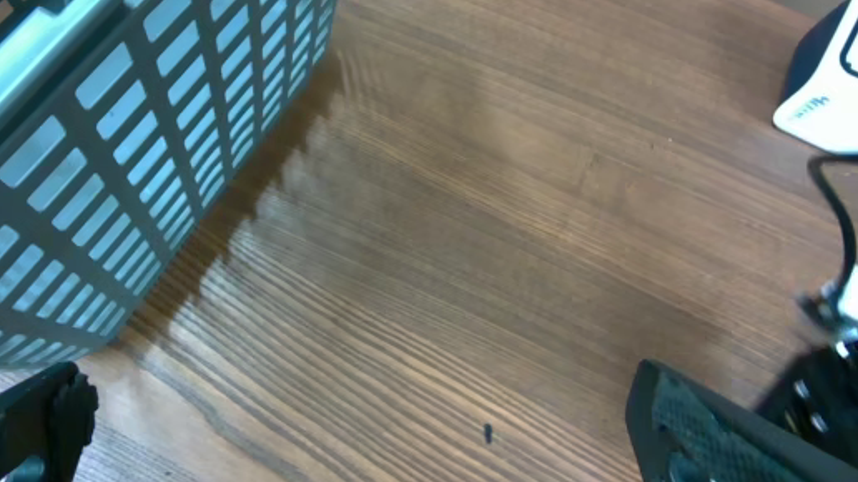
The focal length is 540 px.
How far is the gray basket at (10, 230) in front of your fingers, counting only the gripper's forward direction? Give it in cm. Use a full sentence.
Moving straight along its axis, the tool tip reaches the level of the gray basket at (10, 230) after 10.1 cm.
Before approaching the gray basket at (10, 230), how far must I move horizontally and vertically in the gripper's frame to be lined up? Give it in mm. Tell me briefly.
Move 128 mm left and 24 mm down.
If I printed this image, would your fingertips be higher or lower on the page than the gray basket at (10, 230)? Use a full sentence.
The fingertips are lower in the image.
